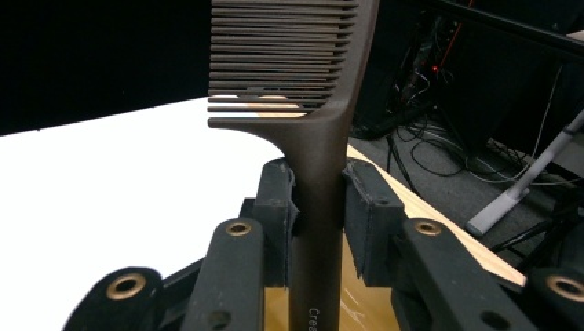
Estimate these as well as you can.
### In this picture, how far from the camera is the dark brown comb at pixel [313, 124]? I need it in metres. Roughly is fine. Digits only.
0.08

### Along the viewing direction, how far away is the point at [95, 197]? I need it in metres. Roughly is fine. Digits only.
0.28

### how far away is the point at [391, 199] from the camera in this shot
I need it in metres. Roughly is fine. Digits only.
0.08

### i need the depth for the point at [295, 153]
I need it in metres. Roughly is fine. Digits only.
0.09

### At what distance from the camera does the point at [412, 57] appear? I need it in metres. Roughly is fine. Digits only.
1.57

### distance the dark brown comb at pixel [313, 124] and the point at [412, 57]
I need it in metres. Roughly is fine. Digits only.
1.71

